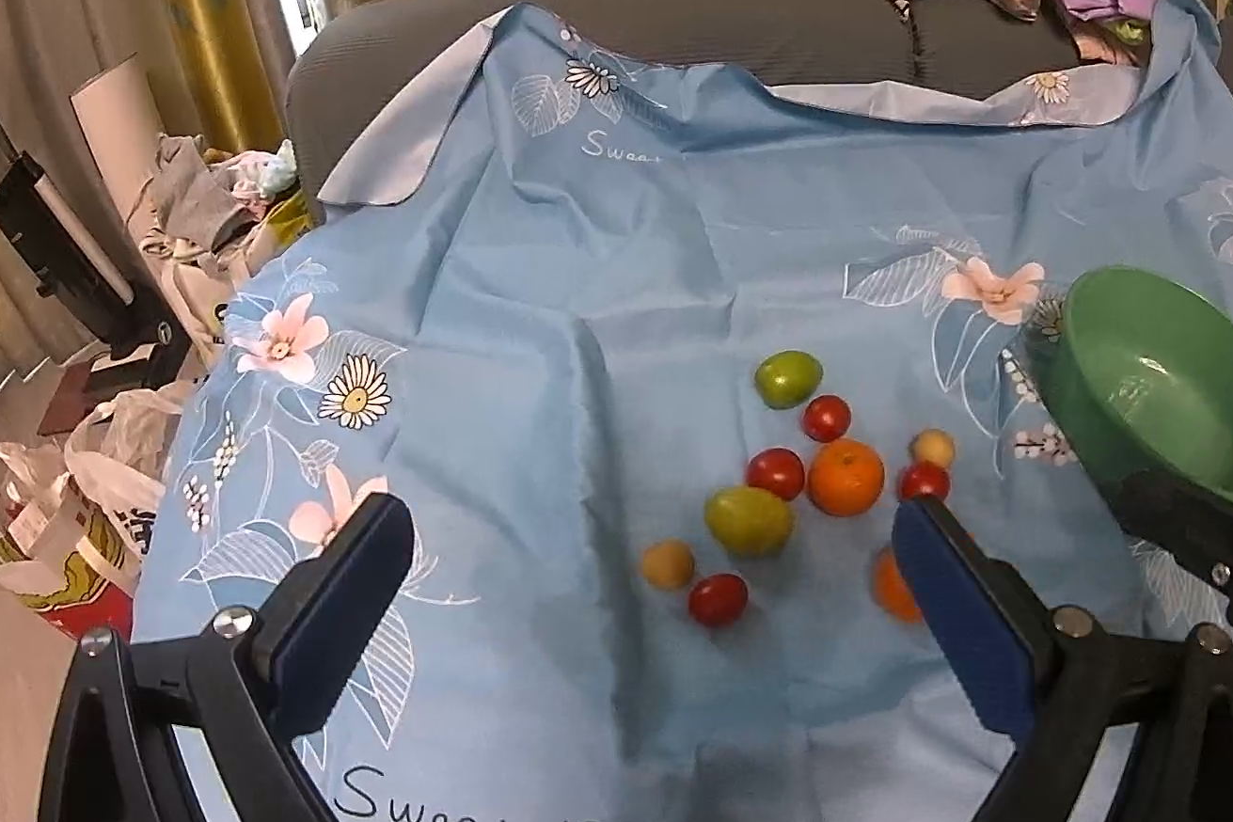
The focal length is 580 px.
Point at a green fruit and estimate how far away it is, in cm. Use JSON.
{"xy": [750, 519], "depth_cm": 27.0}
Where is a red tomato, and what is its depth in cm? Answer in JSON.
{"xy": [776, 468], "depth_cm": 29.6}
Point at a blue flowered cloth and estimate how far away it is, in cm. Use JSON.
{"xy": [556, 779], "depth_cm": 19.6}
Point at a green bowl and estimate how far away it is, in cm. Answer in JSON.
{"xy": [1146, 379], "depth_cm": 32.3}
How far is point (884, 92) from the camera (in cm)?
58.9
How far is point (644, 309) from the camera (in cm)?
37.7
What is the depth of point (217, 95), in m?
0.78
